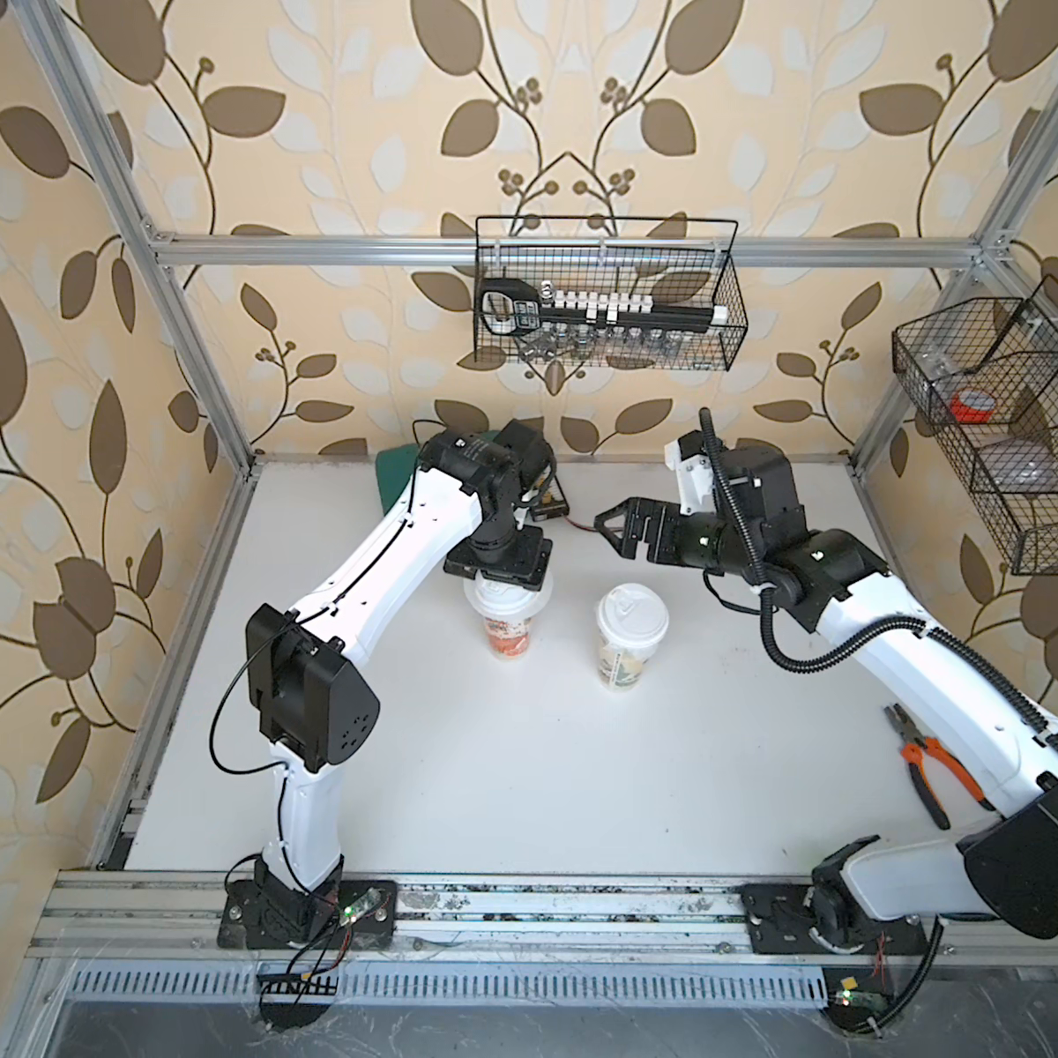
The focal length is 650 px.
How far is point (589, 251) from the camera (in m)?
0.925
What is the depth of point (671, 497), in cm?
69.0
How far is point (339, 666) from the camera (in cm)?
47.5
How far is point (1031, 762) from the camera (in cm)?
42.1
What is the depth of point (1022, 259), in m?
0.891
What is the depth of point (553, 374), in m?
1.129
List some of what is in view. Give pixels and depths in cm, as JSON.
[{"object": "clear plastic lid", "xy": [507, 743], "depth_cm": 88.4}, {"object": "red object in basket", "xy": [968, 406], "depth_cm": 82.7}, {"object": "black handled scissors", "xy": [518, 290], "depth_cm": 81.5}]
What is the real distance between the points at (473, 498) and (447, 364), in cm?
60.6
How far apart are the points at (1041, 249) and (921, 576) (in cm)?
52.1
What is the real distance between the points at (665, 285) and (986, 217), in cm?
44.6
